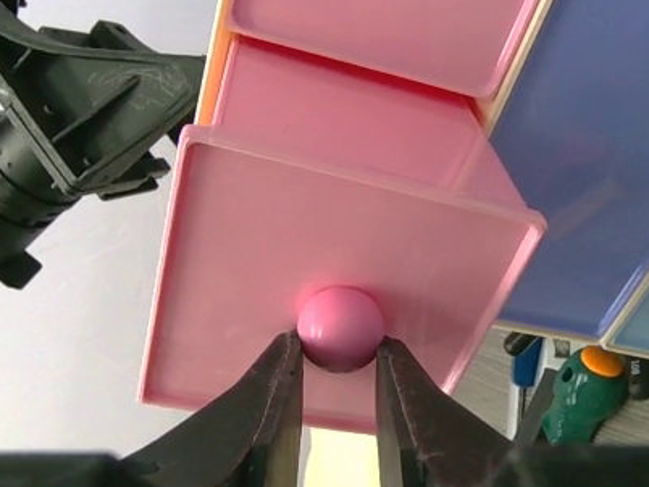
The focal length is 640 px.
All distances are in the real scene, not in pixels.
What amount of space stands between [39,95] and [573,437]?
321 mm

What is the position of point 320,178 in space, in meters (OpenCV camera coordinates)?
(-0.001, -0.013, 0.125)

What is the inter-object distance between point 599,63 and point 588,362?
0.192m

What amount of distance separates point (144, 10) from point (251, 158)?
762 mm

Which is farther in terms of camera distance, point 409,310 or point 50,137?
point 50,137

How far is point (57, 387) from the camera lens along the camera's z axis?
788mm

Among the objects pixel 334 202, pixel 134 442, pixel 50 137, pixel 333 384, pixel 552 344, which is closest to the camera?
pixel 334 202

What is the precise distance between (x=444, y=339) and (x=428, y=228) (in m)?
0.031

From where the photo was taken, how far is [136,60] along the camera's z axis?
0.934ft

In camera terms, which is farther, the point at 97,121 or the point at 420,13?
the point at 97,121

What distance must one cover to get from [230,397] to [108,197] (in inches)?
9.94

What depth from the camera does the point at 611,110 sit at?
182 millimetres

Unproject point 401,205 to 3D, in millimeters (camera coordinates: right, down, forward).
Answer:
(16, -8, 128)

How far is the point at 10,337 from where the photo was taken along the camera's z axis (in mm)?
778

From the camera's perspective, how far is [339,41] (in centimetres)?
16.8

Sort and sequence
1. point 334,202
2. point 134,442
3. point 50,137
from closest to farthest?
point 334,202 → point 50,137 → point 134,442

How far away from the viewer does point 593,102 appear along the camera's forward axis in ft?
0.592

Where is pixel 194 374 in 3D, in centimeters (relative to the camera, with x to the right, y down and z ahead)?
(-3.1, 3.2, 15.3)

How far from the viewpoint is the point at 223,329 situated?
146mm

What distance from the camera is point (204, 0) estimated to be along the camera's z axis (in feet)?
2.685

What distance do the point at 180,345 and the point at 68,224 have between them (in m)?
0.702

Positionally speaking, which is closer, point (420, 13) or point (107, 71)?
point (420, 13)

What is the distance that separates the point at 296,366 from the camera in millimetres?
122
